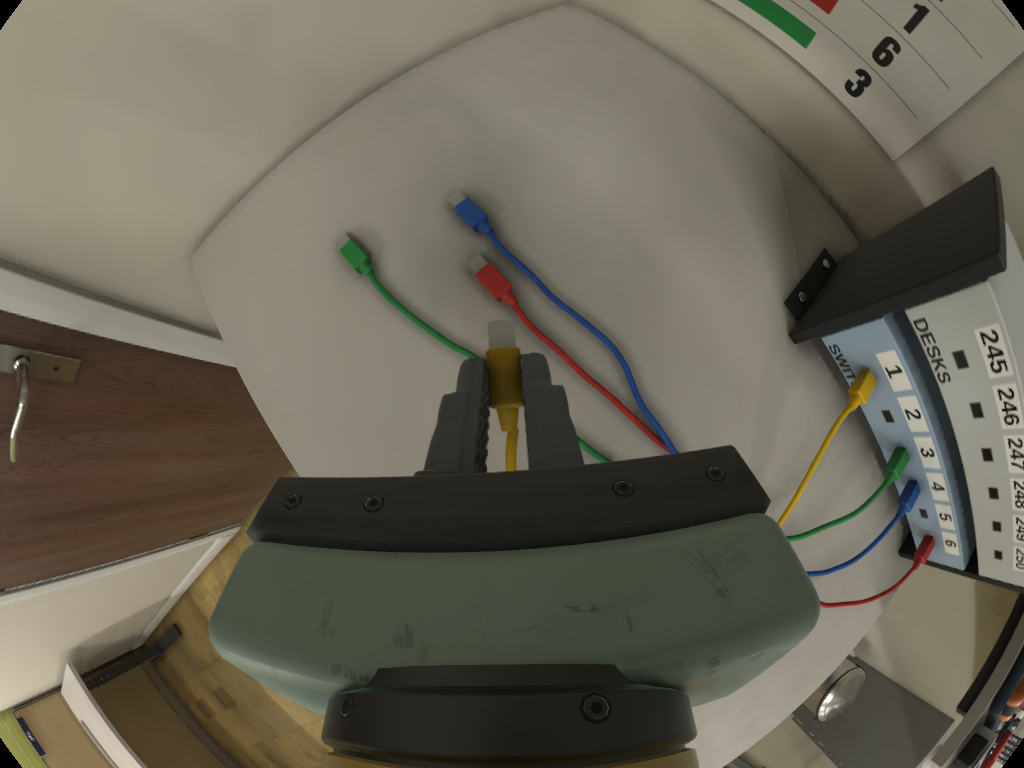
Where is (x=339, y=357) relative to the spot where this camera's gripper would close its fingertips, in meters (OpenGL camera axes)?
(-0.133, 0.017, -0.110)

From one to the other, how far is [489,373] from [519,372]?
0.01m

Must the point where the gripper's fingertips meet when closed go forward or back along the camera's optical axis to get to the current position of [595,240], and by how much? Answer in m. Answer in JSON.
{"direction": "forward", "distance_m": 0.113}

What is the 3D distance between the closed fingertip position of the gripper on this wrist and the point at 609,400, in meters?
0.12

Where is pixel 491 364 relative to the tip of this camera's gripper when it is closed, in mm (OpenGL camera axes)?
(-6, 4, 5)

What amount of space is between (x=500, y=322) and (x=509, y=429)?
0.05 metres

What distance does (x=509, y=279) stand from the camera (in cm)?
27.5

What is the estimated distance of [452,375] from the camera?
0.27m

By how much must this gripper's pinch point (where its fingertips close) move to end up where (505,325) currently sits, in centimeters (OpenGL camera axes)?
(0.0, 2.2, 0.1)

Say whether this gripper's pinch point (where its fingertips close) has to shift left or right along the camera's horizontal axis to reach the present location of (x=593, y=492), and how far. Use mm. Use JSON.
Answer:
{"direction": "right", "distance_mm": 19}

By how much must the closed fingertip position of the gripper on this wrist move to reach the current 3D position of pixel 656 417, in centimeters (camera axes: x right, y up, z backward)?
(10.9, -2.8, -9.8)

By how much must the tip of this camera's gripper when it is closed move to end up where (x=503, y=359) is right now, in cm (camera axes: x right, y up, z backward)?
(-0.1, 0.7, 0.5)

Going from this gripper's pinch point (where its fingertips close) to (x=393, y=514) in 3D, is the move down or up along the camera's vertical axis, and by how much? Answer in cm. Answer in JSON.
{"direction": "down", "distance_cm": 2.9}

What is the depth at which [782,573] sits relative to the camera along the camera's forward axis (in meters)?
0.04

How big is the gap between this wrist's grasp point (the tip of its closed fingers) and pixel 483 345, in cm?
11.1

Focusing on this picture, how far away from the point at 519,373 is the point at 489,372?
13 millimetres

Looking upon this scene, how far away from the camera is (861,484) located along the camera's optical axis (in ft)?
0.81

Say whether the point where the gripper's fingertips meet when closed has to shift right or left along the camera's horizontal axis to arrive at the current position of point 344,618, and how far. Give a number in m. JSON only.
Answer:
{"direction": "left", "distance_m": 0.023}

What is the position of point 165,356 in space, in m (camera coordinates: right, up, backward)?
(-0.500, 0.040, -0.377)

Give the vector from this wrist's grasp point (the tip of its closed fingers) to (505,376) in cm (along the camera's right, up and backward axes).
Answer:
(0.0, -0.1, 0.6)
